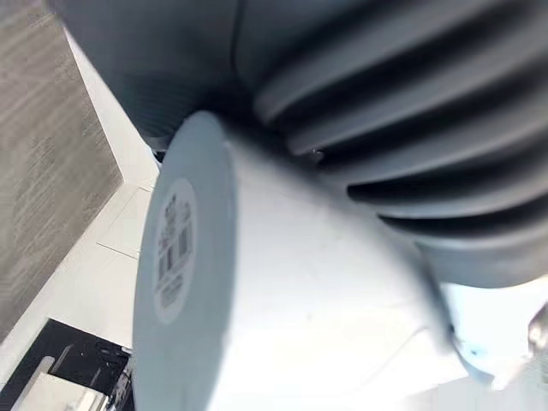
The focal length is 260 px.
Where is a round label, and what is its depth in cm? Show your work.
Location: (177, 222)
Edges: (170, 322), (180, 179)
Size in the image = √((180 − 170)² + (322 − 179)²) = 143 px
True size ≈ 4.1 cm
Distance = focal length × true size / size in the image = 260 × 4.1 / 143 = 7.5 cm
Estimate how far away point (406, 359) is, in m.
0.08
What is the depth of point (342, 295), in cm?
6.5
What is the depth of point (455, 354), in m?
0.08
